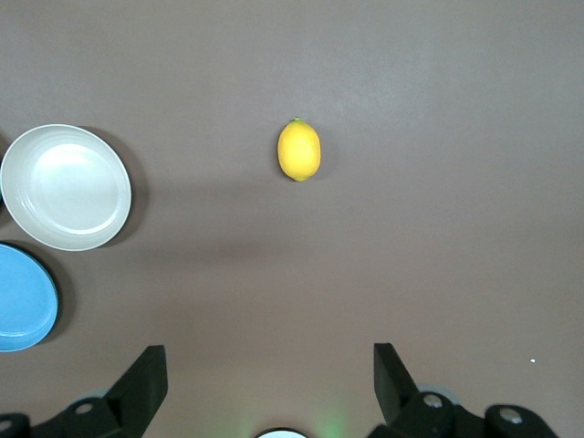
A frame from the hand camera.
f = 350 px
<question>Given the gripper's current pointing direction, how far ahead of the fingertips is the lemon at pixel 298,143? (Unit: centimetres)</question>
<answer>~34.8 centimetres</answer>
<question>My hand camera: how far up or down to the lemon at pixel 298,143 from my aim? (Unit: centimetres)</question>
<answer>12.8 centimetres up</answer>
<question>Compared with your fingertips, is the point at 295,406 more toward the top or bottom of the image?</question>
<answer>bottom</answer>
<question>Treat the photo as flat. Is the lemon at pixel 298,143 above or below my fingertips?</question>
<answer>above</answer>
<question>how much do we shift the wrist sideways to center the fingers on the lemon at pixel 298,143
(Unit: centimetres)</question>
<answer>2.0 centimetres to the right</answer>
